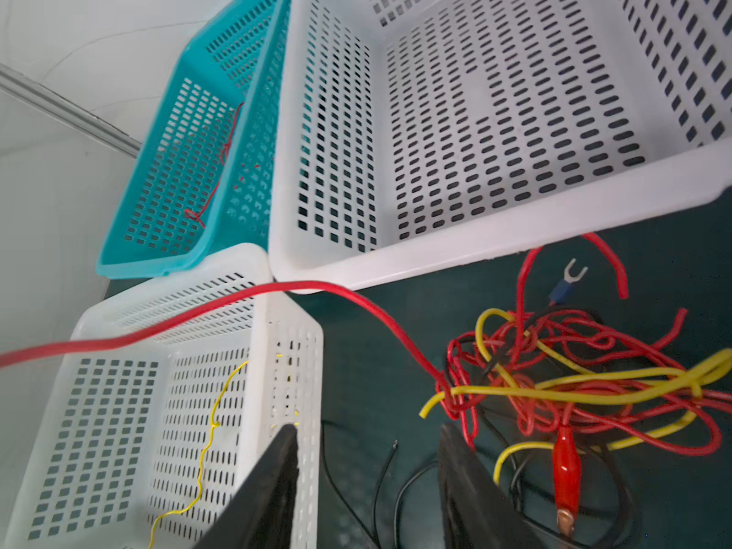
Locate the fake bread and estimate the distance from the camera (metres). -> No fake bread in view.
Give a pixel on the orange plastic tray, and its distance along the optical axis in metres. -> Not visible.
